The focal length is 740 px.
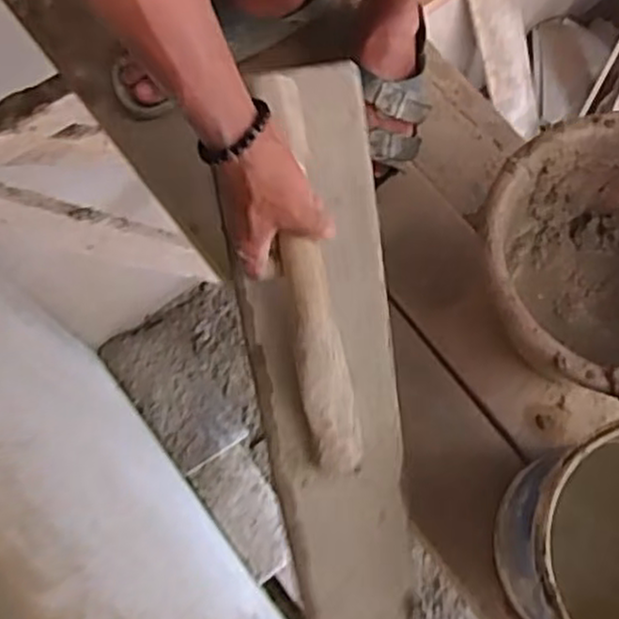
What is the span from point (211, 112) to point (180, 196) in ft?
1.088

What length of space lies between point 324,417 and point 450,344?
0.210 m

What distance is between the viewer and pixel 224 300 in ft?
9.045

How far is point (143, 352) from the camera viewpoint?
103.72 inches

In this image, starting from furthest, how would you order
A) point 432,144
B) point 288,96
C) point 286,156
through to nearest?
point 432,144
point 288,96
point 286,156

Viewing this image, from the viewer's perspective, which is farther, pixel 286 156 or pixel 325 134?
pixel 325 134

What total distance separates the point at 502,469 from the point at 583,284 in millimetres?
187

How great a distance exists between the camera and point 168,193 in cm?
78.8

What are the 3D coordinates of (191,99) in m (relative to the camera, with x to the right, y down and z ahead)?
(-0.071, -0.128, 0.445)

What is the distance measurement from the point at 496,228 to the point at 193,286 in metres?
2.251

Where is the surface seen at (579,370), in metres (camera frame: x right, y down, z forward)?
(0.203, 0.045, 0.549)

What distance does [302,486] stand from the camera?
60.1 centimetres

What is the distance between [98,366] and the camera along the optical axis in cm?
246.7

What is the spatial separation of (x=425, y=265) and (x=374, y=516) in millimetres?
270

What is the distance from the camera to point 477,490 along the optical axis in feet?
2.242

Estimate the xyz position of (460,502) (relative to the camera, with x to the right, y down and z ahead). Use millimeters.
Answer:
(141, 177, 684)

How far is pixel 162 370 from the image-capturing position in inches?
102.56

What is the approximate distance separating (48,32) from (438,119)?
1.499 ft

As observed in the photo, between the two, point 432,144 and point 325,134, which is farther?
point 432,144

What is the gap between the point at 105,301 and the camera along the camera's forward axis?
2254 mm

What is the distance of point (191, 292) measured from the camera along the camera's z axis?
277.1cm

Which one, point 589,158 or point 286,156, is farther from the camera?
point 589,158

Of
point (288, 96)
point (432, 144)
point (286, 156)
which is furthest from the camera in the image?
point (432, 144)
